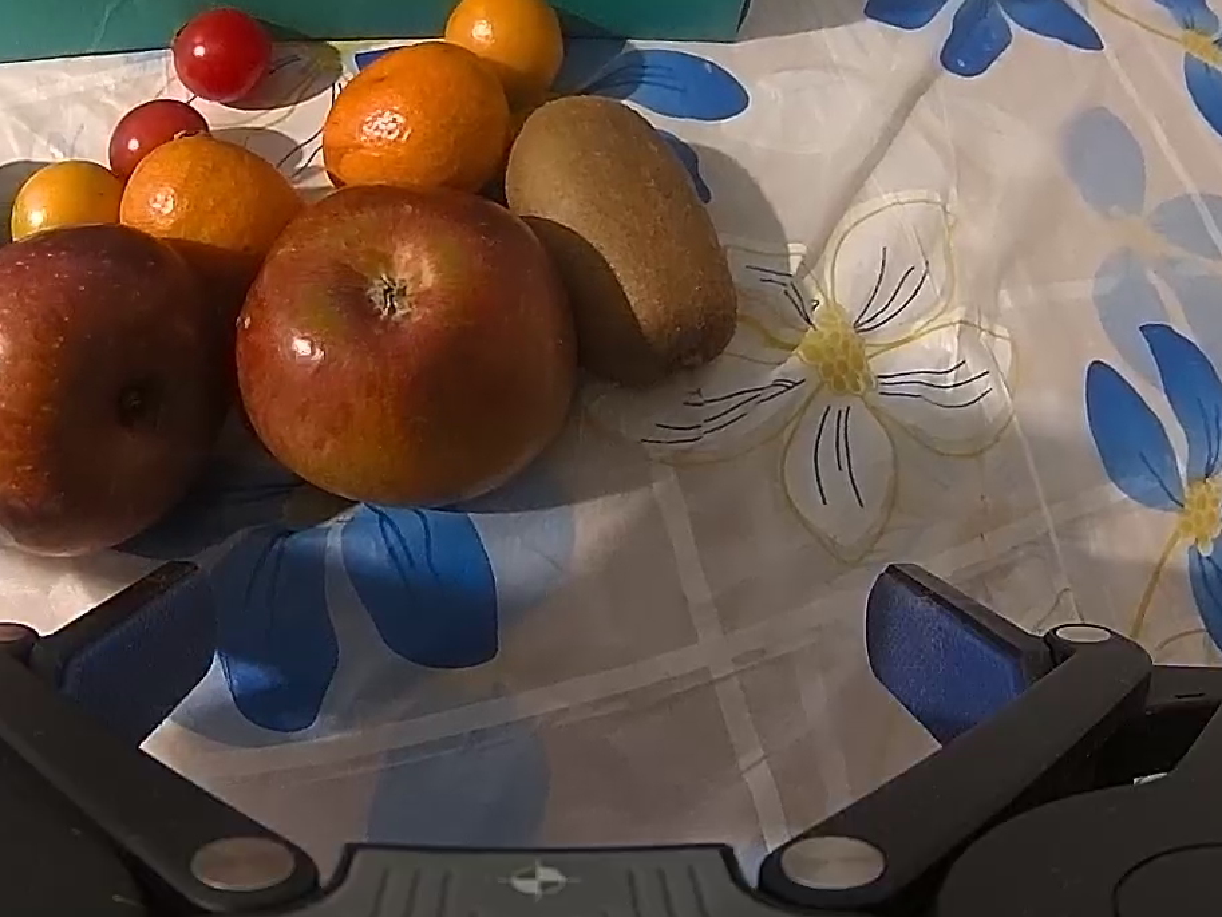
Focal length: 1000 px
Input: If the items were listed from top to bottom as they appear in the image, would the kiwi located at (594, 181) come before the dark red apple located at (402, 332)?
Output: yes
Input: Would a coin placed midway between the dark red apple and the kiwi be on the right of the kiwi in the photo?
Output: no
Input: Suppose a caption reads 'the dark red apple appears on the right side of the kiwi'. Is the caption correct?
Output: no
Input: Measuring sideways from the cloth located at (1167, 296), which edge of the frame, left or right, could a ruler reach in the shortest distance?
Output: right
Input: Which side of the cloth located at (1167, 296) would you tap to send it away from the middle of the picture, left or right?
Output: left
